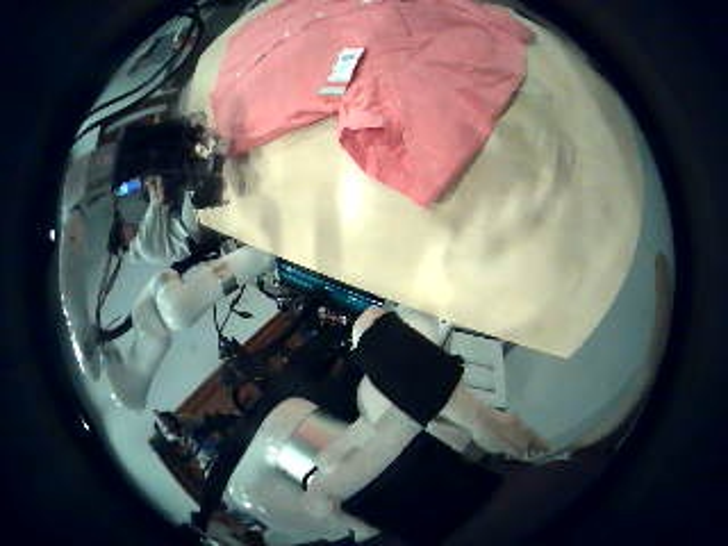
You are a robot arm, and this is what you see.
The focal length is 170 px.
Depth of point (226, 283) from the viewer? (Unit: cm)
34.8
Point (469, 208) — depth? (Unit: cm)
17.0
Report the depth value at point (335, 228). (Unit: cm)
26.8
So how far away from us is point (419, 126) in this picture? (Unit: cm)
14.0
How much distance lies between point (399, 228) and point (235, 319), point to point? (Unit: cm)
195.0
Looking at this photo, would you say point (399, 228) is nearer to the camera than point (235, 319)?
yes
